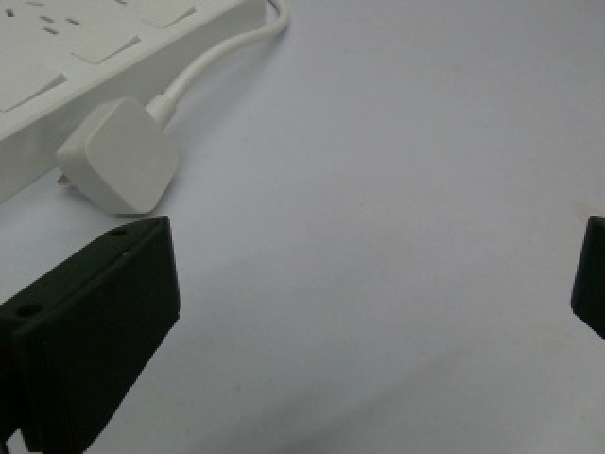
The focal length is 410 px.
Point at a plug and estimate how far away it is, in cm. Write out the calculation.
Location: (118, 156)
Edge pixels: (88, 198), (156, 122)
Size in the image = sqrt((156 - 88)**2 + (198 - 122)**2) = 102 px
Actual size ~ 3.9 cm
Distance from the camera = focal length * actual size / size in the image = 410 * 3.9 / 102 = 15.7 cm
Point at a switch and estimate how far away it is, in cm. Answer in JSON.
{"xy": [36, 80], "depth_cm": 16.7}
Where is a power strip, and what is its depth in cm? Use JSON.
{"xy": [48, 57], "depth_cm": 17.9}
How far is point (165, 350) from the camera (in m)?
0.134
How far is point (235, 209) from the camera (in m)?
0.176
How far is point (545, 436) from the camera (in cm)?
14.1
